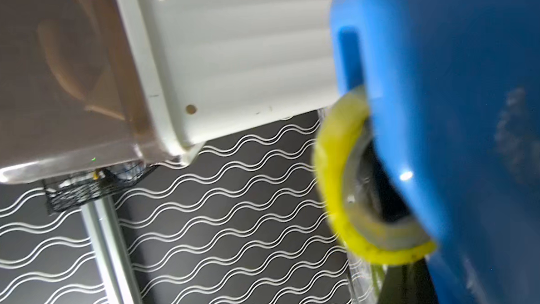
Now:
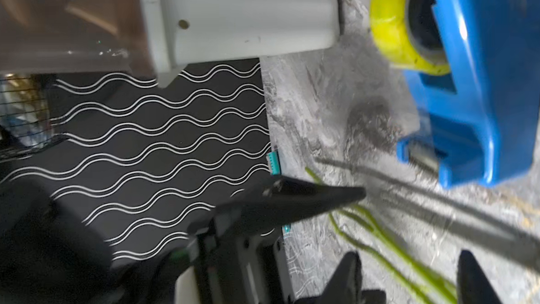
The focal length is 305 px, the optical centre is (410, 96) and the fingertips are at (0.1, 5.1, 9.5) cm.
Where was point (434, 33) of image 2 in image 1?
[400, 202]
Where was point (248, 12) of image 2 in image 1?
[255, 83]
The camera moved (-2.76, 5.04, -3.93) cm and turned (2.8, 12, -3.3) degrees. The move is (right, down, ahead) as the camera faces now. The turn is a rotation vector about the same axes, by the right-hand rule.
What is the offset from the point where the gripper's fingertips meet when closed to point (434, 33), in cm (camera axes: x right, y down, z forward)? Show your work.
Same point in image 1: (400, 202)
Lens distortion: small
Corrected for the turn = (400, 202) rotated by (-2.8, -12, 3.3) degrees = (327, 220)
Disparity in y = 220 − 33 = 187 px
Pixels from centre = 220 − 96 = 124 px
Depth = (focal length × move down − pixels from centre × move ahead) ÷ disparity = (305 × 5.04 − 124 × (-3.93)) ÷ 187 = (1537.2 − (-487.32)) ÷ 187 = 2024.52 ÷ 187 = 10.8 cm
Right of the camera ≈ 0.9 cm
Down from the camera ≈ -2.1 cm
Offset = (right, down, depth) − fingertips = (0.9, -2.1, 10.8) − (0.1, 5.1, 9.5) = (0.8, -7.2, 1.3) cm
If I closed now, would that point be between the fingertips? no
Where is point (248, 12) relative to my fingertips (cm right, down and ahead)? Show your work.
Same point in image 1: (255, 83)
Lens distortion: small
Corrected for the turn = (255, 83) rotated by (-2.8, -12, 3.3) degrees = (165, 85)
Disparity in x = 165 − 248 = -83 px
Pixels from centre = 165 − 410 = -245 px
Depth = (focal length × move right − pixels from centre × move ahead) ÷ disparity = (305 × (-2.76) − (-245) × (-3.93)) ÷ (-83) = (-841.8 − 962.85) ÷ (-83) = -1804.65 ÷ (-83) = 21.7 cm
Right of the camera ≈ -11.5 cm
Down from the camera ≈ -5.5 cm
Offset = (right, down, depth) − fingertips = (-11.5, -5.5, 21.7) − (0.1, 5.1, 9.5) = (-11.6, -10.6, 12.2) cm
If I closed now, would that point be between the fingertips? no
